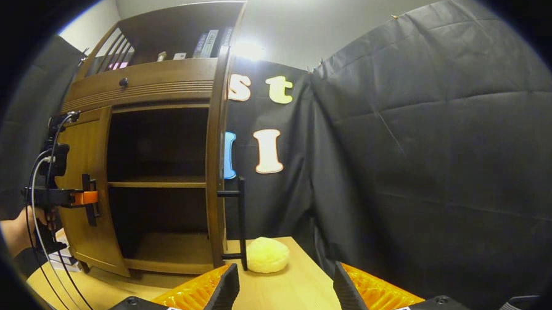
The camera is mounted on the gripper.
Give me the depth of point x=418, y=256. Maybe 440mm.
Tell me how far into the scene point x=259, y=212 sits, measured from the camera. Looks like 1198mm.
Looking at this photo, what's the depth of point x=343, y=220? The depth is 862mm.
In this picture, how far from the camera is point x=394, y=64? Depth: 634mm.
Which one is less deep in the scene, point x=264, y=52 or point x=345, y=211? Point x=345, y=211, it seems.
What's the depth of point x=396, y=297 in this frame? The camera is 65mm from point x=396, y=297.
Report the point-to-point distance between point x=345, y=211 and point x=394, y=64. Roughly 799mm.
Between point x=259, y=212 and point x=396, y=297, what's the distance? About 1192mm, straight-line.
